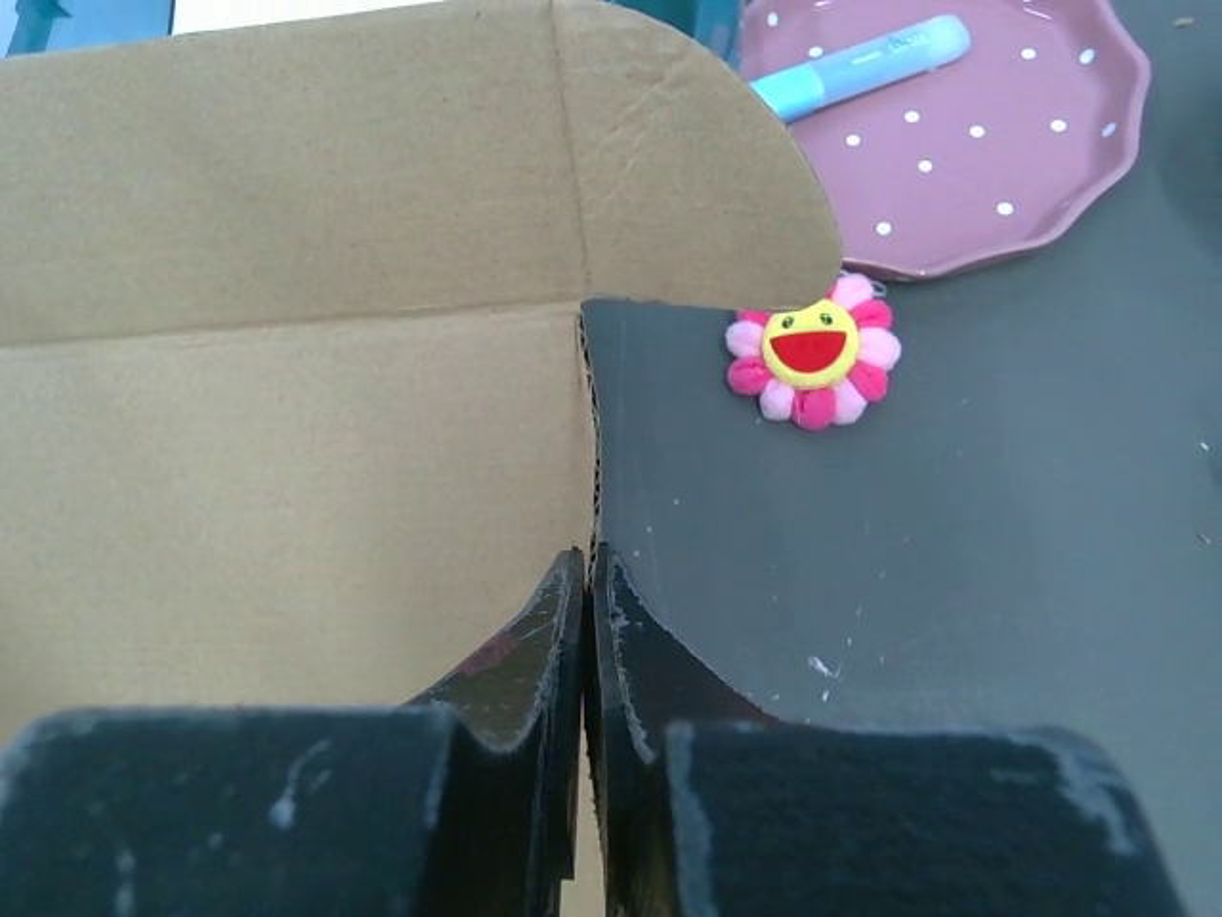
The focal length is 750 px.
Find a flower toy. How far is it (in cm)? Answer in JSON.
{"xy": [816, 363], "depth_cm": 31.0}
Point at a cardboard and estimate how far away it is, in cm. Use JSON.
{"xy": [302, 249], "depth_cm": 15.8}
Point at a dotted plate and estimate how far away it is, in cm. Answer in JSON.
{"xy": [961, 167], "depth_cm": 33.8}
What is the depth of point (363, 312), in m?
0.17
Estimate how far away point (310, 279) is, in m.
0.16
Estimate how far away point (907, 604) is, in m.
0.29
